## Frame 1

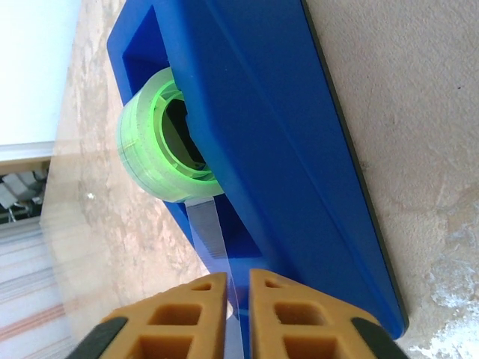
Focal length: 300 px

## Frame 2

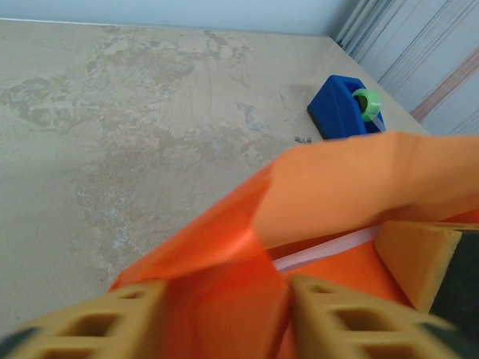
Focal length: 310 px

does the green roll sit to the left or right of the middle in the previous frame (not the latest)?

Left

